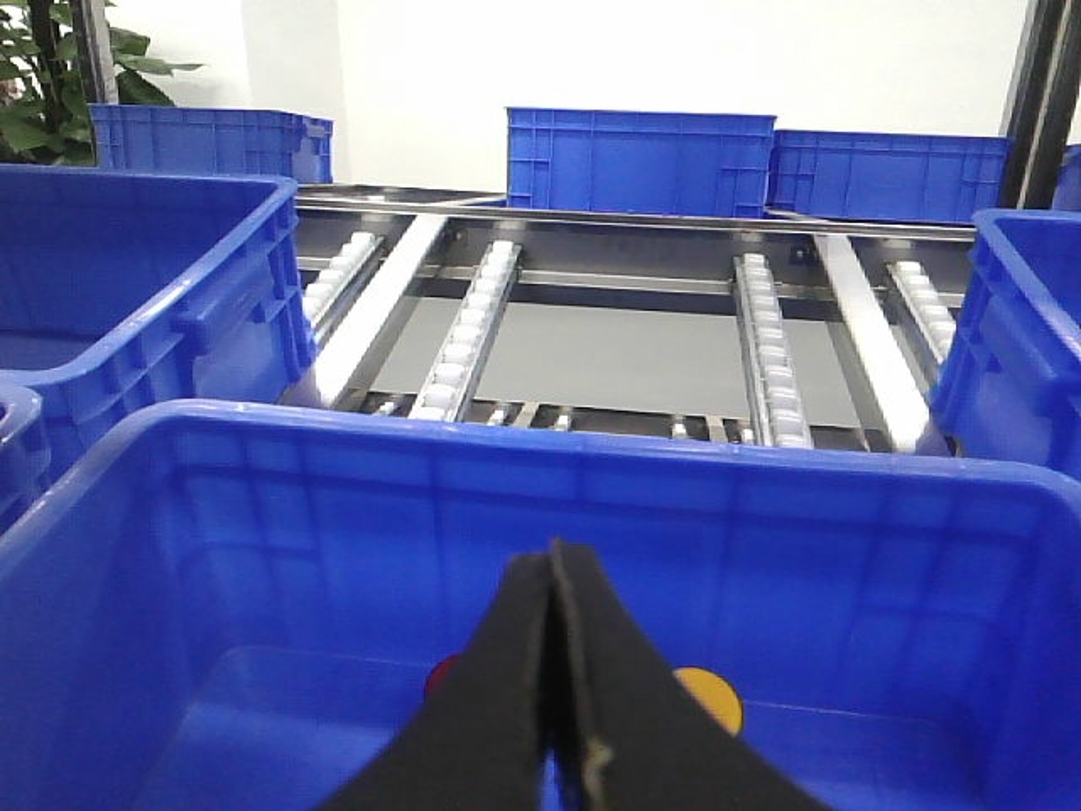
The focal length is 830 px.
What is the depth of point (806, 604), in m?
0.405
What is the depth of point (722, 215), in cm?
136.6
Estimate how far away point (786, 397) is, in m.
0.721
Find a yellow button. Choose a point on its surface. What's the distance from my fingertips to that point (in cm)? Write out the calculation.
Where the fingertips would meet: at (556, 614), depth ~ 11.7 cm
Yellow button: at (722, 693), depth ~ 35.9 cm
Ahead = object depth - fingertip depth = 35.9 - 11.7 = 24.2 cm
Right of the fingertips ~ 7.7 cm
Down from the fingertips ~ 10.0 cm
Total distance = sqrt(ahead**2 + right**2 + down**2) = sqrt(24.2**2 + 7.7**2 + 10.0**2) = 27.3 cm
